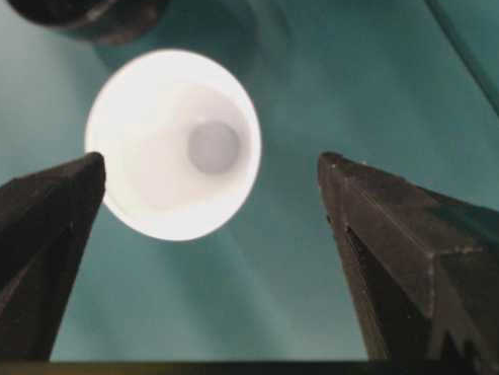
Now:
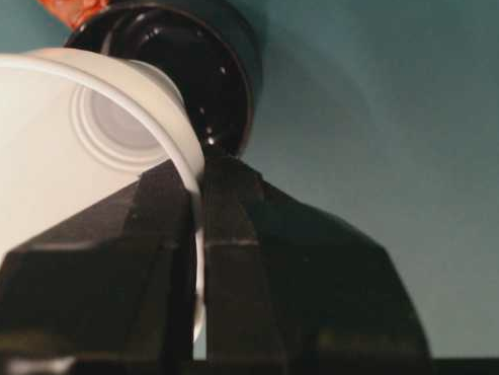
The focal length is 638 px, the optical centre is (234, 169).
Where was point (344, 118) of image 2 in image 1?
[234, 19]
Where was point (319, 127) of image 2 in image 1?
[215, 28]
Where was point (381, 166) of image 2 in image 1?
[266, 58]
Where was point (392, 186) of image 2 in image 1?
[277, 75]
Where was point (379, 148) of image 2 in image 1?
[263, 42]
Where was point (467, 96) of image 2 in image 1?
out of view
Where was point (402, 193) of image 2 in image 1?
[286, 80]
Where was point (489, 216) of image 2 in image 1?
[364, 96]
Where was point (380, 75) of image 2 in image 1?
out of view
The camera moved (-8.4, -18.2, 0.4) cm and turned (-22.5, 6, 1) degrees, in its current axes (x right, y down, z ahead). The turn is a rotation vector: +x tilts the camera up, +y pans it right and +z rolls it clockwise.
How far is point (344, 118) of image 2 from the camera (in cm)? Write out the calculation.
Same point in image 1: (234, 19)
Lens distortion: small
With the camera's turn undone = (234, 19) rotated by (22.5, -6, -1) degrees = (154, -292)
Disparity in y = -292 - 118 = -410 px
Pixels from centre = -292 - 169 = -461 px
Depth = (focal length * move down - pixels from centre * move ahead) / disparity = (638 * (-18.2) - (-461) * 0.4) / (-410) = (-11611.6 - (-184.4)) / (-410) = -11427.2 / (-410) = 27.9 cm
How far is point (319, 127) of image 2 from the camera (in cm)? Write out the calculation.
Same point in image 1: (215, 28)
Lens distortion: small
With the camera's turn undone = (215, 28) rotated by (22.5, -6, -1) degrees = (131, -279)
Disparity in y = -279 - 127 = -406 px
Pixels from centre = -279 - 169 = -448 px
Depth = (focal length * move down - pixels from centre * move ahead) / disparity = (638 * (-18.2) - (-448) * 0.4) / (-406) = (-11611.6 - (-179.2)) / (-406) = -11432.4 / (-406) = 28.2 cm
